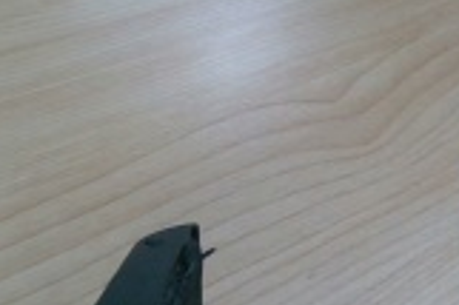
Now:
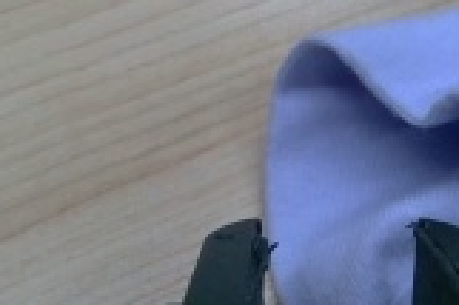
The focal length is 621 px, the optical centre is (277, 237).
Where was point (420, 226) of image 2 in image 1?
on the gripper
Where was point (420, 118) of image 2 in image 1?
moved
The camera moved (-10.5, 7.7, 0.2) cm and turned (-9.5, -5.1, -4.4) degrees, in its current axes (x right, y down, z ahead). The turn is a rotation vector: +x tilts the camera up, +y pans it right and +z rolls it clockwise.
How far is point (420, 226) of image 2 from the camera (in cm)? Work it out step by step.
Match in image 1: it moves with the camera, so can't triangulate
Estimated depth ≈ 9.3 cm
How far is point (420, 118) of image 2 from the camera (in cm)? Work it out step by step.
Match in image 1: it moved, so can't triangulate
Estimated depth ≈ 9.8 cm
